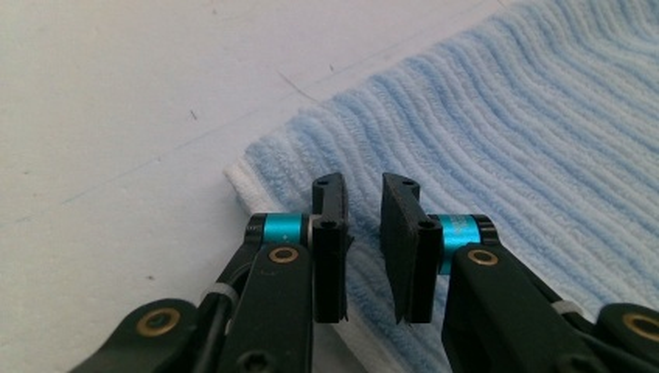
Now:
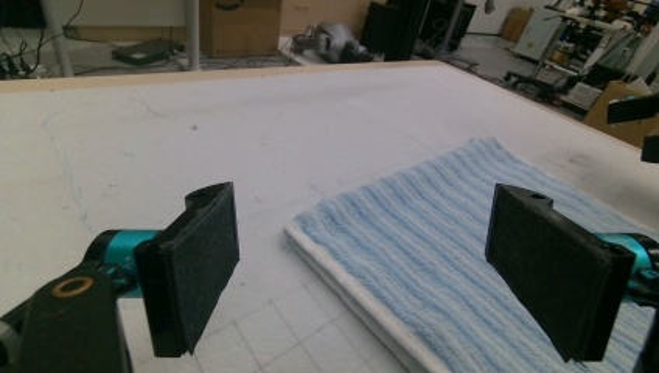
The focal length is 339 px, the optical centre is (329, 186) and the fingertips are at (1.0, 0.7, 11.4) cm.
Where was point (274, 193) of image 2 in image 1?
[222, 102]
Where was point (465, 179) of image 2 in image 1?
[558, 49]
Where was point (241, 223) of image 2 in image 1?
[163, 160]
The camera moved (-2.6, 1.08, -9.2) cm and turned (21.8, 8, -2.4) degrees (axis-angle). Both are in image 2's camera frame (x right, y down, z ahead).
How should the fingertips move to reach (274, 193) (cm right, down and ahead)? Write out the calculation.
In image 1: (222, 102)
Lens distortion: small
Without the rotation = (222, 102) rotated by (-21.8, -8, 2.4) degrees = (171, 227)
Disparity in x = 171 - 274 = -103 px
Pixels from centre = 171 - 329 = -158 px
Depth = (focal length * move right - pixels from centre * move ahead) / disparity = (339 * (-2.6) - (-158) * (-9.2)) / (-103) = (-881.4 - 1453.6) / (-103) = -2335 / (-103) = 22.7 cm
Right of the camera = (x - centre x) * depth / focal length = (274 - 329) * 22.7 / 339 = -3.7 cm
Down from the camera = (y - centre y) * depth / focal length = (193 - 186) * 22.7 / 339 = 0.5 cm
Offset = (right, down, depth) - fingertips = (-3.7, 0.5, 22.7) - (1.0, 0.7, 11.4) = (-4.7, -0.2, 11.3) cm
Between the fingers? no
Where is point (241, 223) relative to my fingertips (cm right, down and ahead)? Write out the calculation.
In image 1: (163, 160)
Lens distortion: small
Without the rotation = (163, 160) rotated by (-21.8, -8, 2.4) degrees = (89, 287)
Disparity in x = 89 - 241 = -152 px
Pixels from centre = 89 - 329 = -240 px
Depth = (focal length * move right - pixels from centre * move ahead) / disparity = (339 * (-2.6) - (-240) * (-9.2)) / (-152) = (-881.4 - 2208) / (-152) = -3089.4 / (-152) = 20.3 cm
Right of the camera = (x - centre x) * depth / focal length = (241 - 329) * 20.3 / 339 = -5.3 cm
Down from the camera = (y - centre y) * depth / focal length = (223 - 186) * 20.3 / 339 = 2.2 cm
Offset = (right, down, depth) - fingertips = (-5.3, 2.2, 20.3) - (1.0, 0.7, 11.4) = (-6.3, 1.5, 8.9) cm
Between the fingers? no
